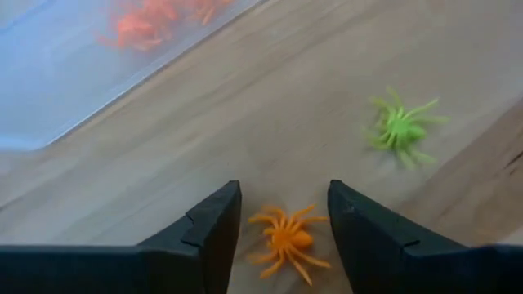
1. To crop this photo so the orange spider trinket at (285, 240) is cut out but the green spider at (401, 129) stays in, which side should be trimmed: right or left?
left
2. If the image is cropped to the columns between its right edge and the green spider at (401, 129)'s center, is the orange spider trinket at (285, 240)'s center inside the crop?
no
